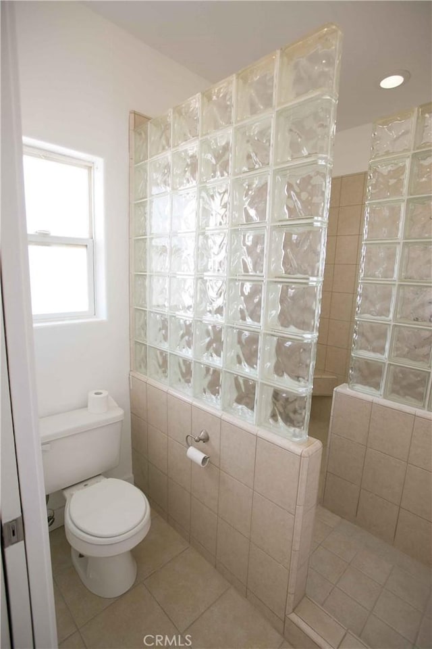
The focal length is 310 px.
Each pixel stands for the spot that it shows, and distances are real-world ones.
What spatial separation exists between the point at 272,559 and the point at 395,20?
253 cm

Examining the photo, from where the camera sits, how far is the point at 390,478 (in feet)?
5.59

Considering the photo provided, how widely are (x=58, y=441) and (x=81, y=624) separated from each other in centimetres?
77

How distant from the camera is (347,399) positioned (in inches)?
72.1

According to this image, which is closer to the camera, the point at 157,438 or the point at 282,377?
the point at 282,377

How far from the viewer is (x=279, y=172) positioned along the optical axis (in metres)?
1.14

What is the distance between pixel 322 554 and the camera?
1.68m

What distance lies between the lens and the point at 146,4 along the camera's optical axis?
1438mm

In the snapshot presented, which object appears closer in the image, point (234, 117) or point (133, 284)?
point (234, 117)

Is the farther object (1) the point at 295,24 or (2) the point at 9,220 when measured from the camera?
(1) the point at 295,24

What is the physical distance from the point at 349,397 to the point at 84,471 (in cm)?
155

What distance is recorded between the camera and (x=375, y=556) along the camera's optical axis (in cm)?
167

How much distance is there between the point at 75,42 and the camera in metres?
1.49

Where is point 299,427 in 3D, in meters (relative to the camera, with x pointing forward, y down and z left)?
(1.19, 0.40, -0.32)

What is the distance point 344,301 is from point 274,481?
219 centimetres

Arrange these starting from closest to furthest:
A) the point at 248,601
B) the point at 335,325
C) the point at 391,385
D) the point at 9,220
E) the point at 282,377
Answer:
the point at 9,220
the point at 282,377
the point at 248,601
the point at 391,385
the point at 335,325

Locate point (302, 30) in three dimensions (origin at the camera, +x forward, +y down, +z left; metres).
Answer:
(1.58, -1.50, -0.44)

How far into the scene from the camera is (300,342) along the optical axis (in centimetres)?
114

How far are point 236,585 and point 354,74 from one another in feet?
9.59

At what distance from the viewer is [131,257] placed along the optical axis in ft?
6.21

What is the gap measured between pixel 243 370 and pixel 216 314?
29 centimetres

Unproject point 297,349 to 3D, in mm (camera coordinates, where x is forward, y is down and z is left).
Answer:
(1155, 95, -304)

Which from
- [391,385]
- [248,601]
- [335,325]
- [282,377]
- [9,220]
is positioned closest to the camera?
[9,220]
